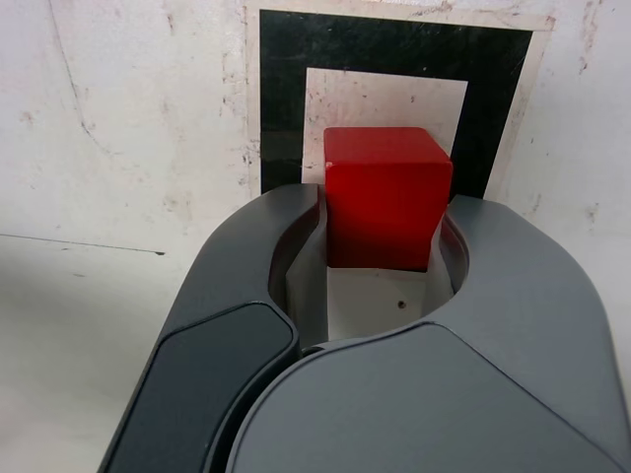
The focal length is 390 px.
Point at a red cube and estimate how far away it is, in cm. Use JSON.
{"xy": [386, 174], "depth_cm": 11.1}
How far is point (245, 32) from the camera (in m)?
0.140
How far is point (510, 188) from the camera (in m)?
0.161
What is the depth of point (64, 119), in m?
0.164
